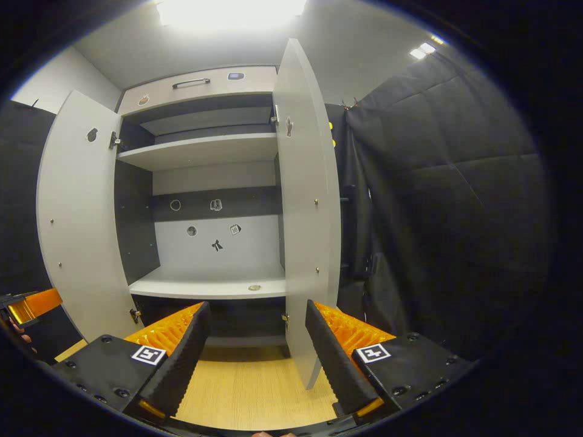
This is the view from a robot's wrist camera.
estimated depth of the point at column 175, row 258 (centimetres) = 65.4
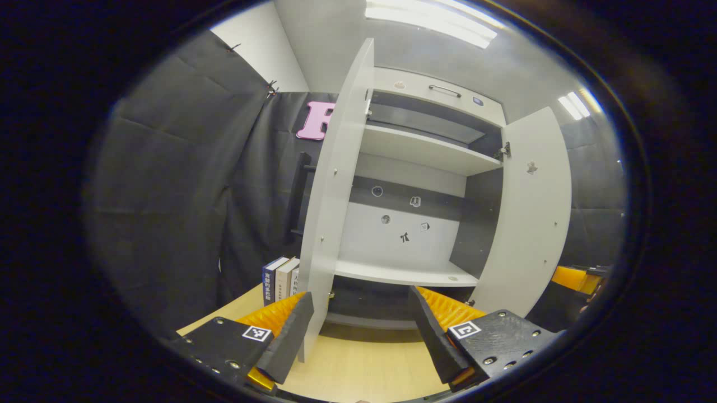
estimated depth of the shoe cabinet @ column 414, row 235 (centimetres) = 69.4
